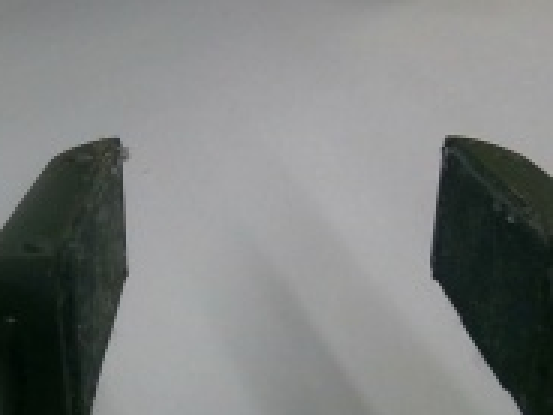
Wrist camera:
How far back from the lens is pixel (178,269)?
177 mm
Answer this for the image: pixel (79,290) closer to the camera than pixel (118,64)? Write 1 for yes and 0 for no.
1
Next, the distance between pixel (67,209) and pixel (118,64).
156 mm
Give the depth of pixel (374,338) relative to the camera.
162 mm
distance camera pixel (67,209)
79 mm
